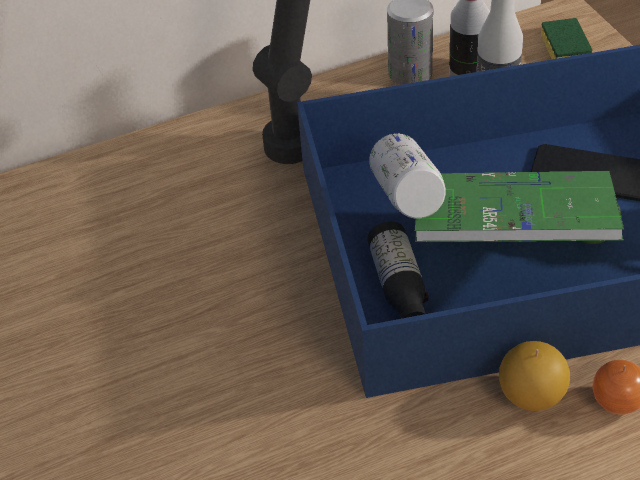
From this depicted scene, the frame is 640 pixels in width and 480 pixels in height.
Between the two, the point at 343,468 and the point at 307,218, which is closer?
the point at 343,468

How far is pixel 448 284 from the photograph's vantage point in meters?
1.430

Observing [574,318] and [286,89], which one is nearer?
[574,318]

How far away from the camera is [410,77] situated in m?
1.696

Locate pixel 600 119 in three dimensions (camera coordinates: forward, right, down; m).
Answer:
(1.628, 0.396, -0.170)

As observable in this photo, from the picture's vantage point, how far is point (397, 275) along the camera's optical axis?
4.527 ft

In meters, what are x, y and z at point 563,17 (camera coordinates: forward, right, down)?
(1.812, 0.383, -0.350)

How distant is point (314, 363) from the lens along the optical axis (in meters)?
1.360

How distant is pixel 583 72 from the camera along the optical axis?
1.561m

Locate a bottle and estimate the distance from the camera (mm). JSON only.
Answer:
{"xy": [397, 269], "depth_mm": 1386}

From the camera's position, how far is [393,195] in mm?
1340

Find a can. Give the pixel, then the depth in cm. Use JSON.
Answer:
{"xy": [410, 40], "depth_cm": 164.8}

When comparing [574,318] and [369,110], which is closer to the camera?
[574,318]

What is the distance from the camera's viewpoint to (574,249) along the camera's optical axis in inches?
57.42

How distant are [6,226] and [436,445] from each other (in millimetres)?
666

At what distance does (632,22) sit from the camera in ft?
10.365

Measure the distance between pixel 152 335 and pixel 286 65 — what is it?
0.391 m

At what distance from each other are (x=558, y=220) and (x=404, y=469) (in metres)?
0.338

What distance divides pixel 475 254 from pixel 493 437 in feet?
0.902
